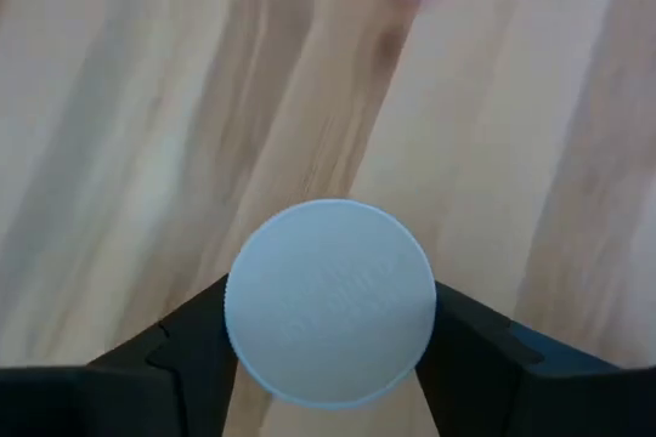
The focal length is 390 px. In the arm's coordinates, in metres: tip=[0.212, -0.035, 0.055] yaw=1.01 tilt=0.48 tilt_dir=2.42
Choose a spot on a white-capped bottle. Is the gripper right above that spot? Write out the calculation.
White-capped bottle: pixel (331, 318)
Spot straight below the gripper: (319, 290)
Error right in the image ≈ -0.002 m
Error up in the image ≈ -0.004 m
Image right, in the arm's axes = (cos(yaw), sin(yaw)) = (cos(1.01), sin(1.01)) = (0.532, 0.847)
Image up, in the arm's axes = (-sin(yaw), cos(yaw)) = (-0.847, 0.532)
Move = error right × image right + error up × image up = -0.002 × (0.532, 0.847) + (-0.004) × (-0.847, 0.532) = (0.002, -0.004) m
New position = tip + move = (0.212, -0.035) + (0.002, -0.004) = (0.214, -0.039) m
Distance to move = √(0.002² + (-0.004)²) = 0.004 m
Lined up (within 0.02 m)? 0.004 < 0.02, so yes
